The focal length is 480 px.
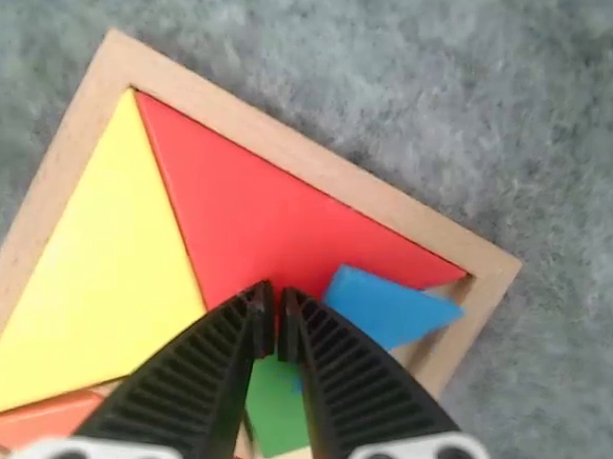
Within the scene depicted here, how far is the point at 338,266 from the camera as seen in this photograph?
0.434ft

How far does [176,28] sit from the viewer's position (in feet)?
0.404

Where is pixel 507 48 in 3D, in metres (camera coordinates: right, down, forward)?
(0.055, -0.050, 0.132)

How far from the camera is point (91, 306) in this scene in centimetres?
12.9

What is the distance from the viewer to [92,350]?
132mm

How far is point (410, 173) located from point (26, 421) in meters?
0.127

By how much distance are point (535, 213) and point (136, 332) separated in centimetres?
12.0

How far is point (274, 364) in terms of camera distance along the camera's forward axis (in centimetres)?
13.1

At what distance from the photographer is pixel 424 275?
135 mm

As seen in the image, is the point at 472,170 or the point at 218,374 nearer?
the point at 218,374

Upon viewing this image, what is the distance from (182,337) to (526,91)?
4.42 inches

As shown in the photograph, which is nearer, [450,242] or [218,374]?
[218,374]

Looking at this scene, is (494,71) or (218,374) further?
(494,71)

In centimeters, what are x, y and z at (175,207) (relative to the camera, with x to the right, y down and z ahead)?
(-3.4, -0.6, 12.4)

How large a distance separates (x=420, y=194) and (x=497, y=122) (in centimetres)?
2.9

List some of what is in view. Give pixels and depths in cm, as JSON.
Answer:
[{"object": "red triangle", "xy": [271, 223], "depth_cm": 12.8}, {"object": "tray", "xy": [72, 143], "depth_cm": 11.9}, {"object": "yellow triangle", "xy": [102, 274], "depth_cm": 12.7}]

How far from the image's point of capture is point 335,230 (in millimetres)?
130

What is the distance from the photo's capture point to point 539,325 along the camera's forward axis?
0.497ft
